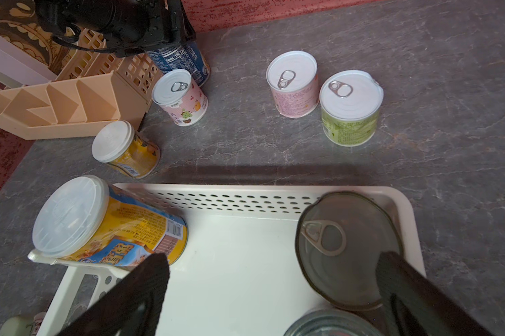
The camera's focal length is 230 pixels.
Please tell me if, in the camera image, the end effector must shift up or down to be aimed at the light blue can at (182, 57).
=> up
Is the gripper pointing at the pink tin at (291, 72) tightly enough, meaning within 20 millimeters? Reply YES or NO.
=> NO.
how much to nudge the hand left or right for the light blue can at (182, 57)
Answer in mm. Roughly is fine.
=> left: 158
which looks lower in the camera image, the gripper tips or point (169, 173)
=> The gripper tips.
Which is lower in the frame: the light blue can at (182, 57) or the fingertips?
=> The fingertips.
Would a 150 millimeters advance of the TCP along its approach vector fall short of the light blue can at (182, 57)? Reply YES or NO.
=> YES.
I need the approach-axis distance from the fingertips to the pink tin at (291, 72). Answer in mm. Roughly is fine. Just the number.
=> 275
